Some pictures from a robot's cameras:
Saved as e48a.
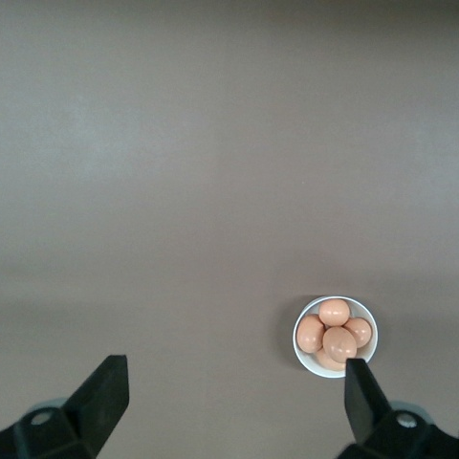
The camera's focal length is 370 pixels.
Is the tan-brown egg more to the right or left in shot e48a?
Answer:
right
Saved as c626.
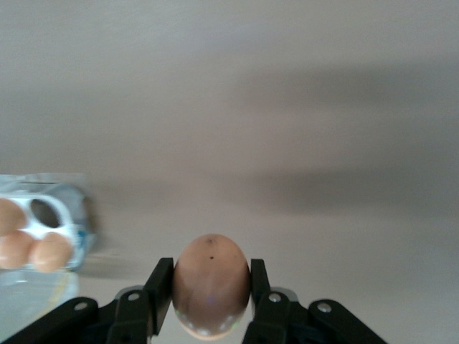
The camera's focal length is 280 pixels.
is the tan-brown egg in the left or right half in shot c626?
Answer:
left
